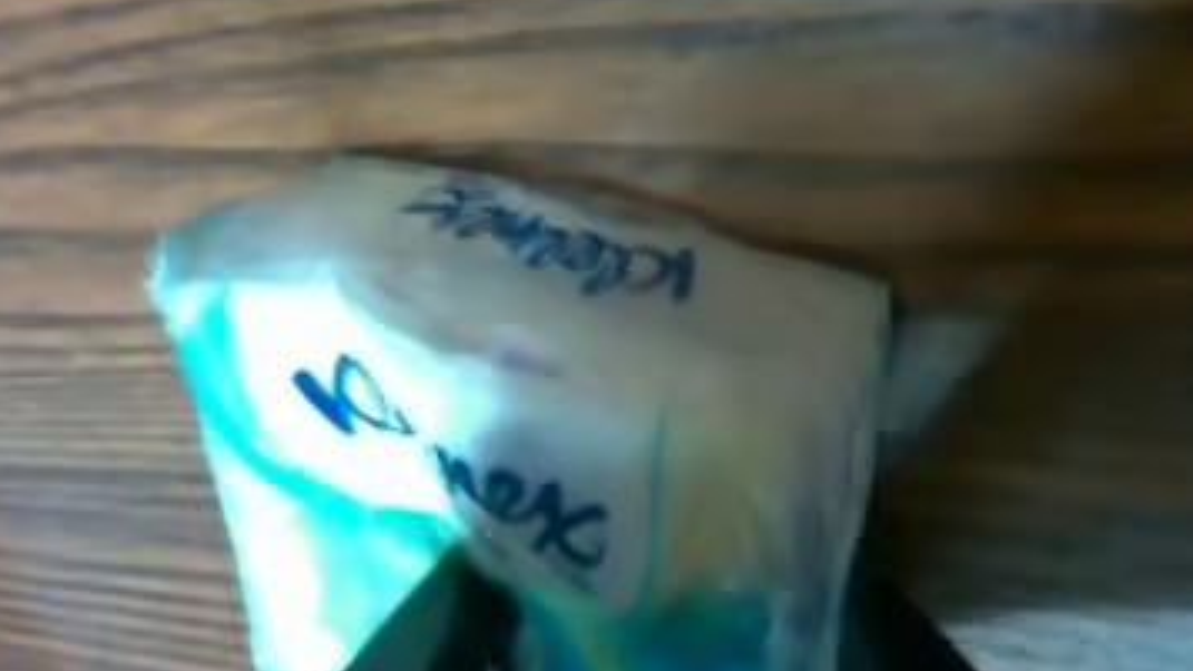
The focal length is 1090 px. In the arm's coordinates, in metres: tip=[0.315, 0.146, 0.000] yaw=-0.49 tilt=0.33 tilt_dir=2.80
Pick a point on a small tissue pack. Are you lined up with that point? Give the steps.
Small tissue pack: at (539, 432)
Spot straight below the gripper: (692, 621)
Offset right in the image ≈ -0.010 m
Offset up in the image ≈ 0.023 m
Image right, in the arm's axes = (cos(yaw), sin(yaw)) = (cos(-0.49), sin(-0.49)) = (0.882, -0.471)
Image up, in the arm's axes = (-sin(yaw), cos(yaw)) = (0.471, 0.882)
Move = offset right * image right + offset up * image up = -0.010 * (0.882, -0.471) + 0.023 * (0.471, 0.882) = (0.002, 0.025) m
Target = tip + move = (0.315, 0.146) + (0.002, 0.025) = (0.317, 0.171) m
Length of the move = sqrt(0.002^2 + 0.025^2) = 0.025 m
Lined up (within 0.02 m)? 0.025 >= 0.02, so no
